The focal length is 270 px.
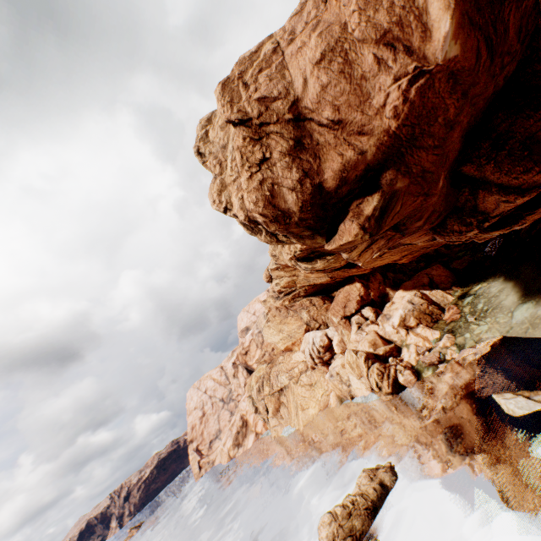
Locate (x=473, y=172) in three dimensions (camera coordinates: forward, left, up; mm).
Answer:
(20328, -15278, 7337)

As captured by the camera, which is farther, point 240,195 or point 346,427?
point 346,427

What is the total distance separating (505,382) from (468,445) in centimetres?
748

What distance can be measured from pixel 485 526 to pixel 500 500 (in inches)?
73.6

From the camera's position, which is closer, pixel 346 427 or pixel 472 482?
pixel 472 482

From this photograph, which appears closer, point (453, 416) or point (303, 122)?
point (303, 122)

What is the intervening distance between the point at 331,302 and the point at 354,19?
53.5 m

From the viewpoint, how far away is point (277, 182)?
18422mm

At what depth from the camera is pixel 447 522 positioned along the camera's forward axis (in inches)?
714

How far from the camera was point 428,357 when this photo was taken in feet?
127

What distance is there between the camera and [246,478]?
5578 centimetres

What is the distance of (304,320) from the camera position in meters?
67.1

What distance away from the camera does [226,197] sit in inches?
915

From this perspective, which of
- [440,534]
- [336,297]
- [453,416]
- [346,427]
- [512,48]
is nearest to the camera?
[512,48]

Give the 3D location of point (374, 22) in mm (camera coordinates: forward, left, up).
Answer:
(13312, -5096, 12210)

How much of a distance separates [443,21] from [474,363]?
33285 millimetres

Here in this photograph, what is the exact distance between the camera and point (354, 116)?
1503cm

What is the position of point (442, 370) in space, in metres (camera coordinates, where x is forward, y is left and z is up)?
(35.38, -22.50, -13.10)

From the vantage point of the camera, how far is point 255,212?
19.7 meters

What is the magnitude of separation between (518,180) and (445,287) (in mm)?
33026

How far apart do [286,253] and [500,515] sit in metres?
35.5

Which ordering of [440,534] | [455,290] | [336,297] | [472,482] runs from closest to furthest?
[440,534]
[472,482]
[455,290]
[336,297]

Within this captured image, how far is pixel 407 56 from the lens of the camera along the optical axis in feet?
43.1
